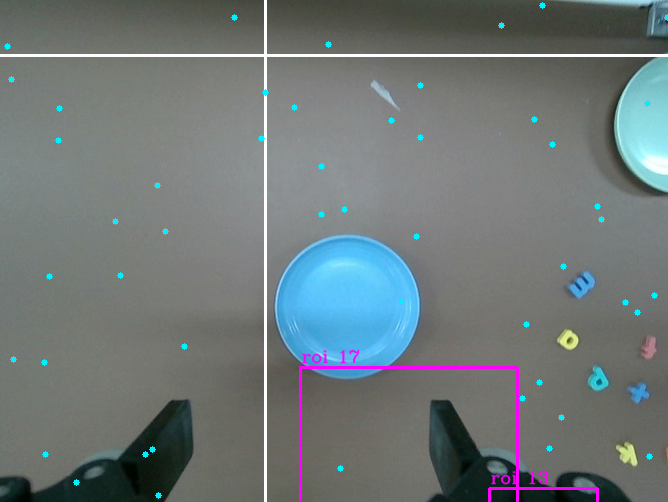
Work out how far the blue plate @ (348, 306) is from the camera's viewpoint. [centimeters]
approximately 57.5 cm
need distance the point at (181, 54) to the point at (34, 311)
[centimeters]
approximately 41.2 cm
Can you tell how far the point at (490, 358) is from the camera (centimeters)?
approximately 59.3 cm
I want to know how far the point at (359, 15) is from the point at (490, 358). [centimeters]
approximately 52.3 cm
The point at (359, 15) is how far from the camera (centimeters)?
approximately 56.0 cm
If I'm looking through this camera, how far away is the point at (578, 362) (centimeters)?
approximately 60.0 cm
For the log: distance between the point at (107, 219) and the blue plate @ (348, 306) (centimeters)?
approximately 35.6 cm
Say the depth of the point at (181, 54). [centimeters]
approximately 55.2 cm
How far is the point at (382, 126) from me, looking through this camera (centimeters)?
approximately 56.9 cm
